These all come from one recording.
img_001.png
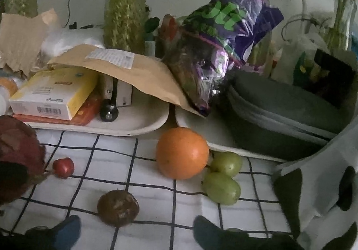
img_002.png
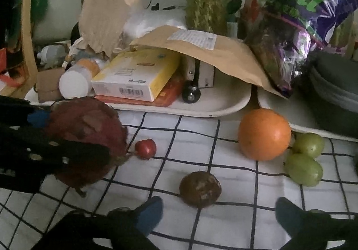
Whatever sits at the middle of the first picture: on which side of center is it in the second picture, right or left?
Right.
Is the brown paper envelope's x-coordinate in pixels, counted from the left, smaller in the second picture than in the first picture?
No.
